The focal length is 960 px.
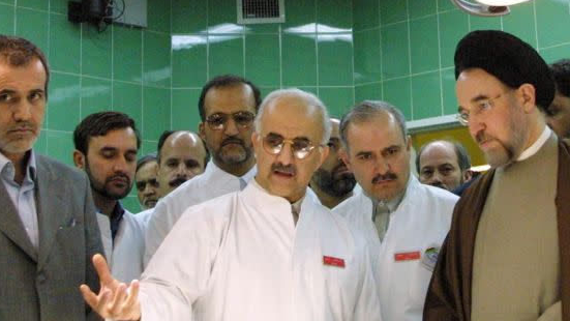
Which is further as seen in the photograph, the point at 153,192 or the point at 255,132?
the point at 153,192

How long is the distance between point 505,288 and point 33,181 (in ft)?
4.21

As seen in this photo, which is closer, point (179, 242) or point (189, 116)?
point (179, 242)

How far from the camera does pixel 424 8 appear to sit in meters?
7.47

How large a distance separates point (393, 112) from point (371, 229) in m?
0.40

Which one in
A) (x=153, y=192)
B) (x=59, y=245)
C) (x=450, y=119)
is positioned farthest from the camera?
(x=450, y=119)

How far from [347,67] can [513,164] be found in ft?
16.9

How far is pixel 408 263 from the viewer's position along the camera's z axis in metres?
3.06

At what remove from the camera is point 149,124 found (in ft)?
24.6

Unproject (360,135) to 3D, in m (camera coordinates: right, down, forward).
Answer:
(0.25, -0.08, 3.20)

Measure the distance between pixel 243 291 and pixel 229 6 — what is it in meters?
5.46

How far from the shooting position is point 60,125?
6.93 meters

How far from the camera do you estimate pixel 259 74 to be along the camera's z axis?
7.65m

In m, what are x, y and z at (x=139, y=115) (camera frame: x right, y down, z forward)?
(-1.12, -0.35, 7.44)

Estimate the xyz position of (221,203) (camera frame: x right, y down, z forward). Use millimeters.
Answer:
(-178, 121, 2725)

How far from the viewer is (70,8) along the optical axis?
23.3 ft

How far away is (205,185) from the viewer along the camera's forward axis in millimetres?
3472

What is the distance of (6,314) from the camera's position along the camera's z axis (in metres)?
2.35

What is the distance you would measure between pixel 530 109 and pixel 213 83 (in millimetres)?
1385

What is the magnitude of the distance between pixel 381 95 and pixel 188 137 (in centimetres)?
351

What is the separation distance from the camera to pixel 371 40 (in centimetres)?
777

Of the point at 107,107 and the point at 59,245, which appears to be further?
the point at 107,107

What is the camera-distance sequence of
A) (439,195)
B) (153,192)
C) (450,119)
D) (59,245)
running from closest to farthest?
(59,245) → (439,195) → (153,192) → (450,119)
